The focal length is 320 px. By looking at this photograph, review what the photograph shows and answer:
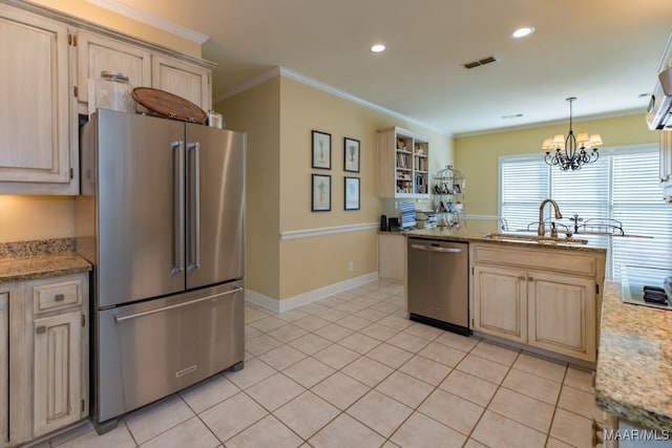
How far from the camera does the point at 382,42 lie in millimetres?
3033

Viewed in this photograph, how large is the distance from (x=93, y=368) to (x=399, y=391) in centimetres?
190

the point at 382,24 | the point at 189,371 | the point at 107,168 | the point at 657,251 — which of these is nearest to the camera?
the point at 107,168

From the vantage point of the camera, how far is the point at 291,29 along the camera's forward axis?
9.21 feet

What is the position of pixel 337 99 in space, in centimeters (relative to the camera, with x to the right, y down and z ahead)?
(2, -172, 438)

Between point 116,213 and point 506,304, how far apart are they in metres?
3.02

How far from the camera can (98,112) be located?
1.76 meters

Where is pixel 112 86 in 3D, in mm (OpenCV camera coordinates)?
(-1454, -897, 2076)

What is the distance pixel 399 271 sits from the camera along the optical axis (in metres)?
4.96

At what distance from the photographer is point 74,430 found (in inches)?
72.2

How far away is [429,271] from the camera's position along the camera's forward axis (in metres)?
3.23

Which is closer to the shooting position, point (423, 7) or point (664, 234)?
point (423, 7)

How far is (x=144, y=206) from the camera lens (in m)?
1.92

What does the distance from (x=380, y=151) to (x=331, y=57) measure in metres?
2.00

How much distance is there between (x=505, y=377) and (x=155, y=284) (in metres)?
2.53

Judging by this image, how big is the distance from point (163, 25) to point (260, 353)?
2887mm

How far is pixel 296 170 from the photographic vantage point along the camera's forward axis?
3.84 meters

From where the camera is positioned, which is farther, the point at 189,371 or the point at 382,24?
the point at 382,24

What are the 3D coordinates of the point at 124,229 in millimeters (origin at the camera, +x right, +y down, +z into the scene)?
(-1229, 30, 1850)

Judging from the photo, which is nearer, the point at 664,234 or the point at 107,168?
the point at 107,168

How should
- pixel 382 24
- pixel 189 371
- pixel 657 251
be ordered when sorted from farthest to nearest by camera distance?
pixel 657 251 → pixel 382 24 → pixel 189 371

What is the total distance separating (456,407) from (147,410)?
195 cm

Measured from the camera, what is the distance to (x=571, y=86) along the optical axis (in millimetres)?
4211
